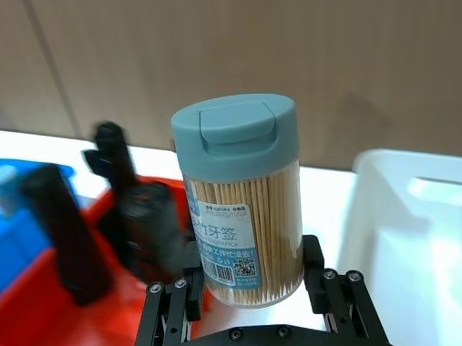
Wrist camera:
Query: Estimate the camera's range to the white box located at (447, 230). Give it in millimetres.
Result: 413 millimetres
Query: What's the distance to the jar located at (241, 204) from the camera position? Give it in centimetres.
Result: 12.5 centimetres
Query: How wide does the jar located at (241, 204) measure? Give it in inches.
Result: 1.7 inches
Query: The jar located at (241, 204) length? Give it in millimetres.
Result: 84 millimetres
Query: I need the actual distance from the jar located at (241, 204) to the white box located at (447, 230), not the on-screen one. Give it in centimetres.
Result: 38.2 centimetres
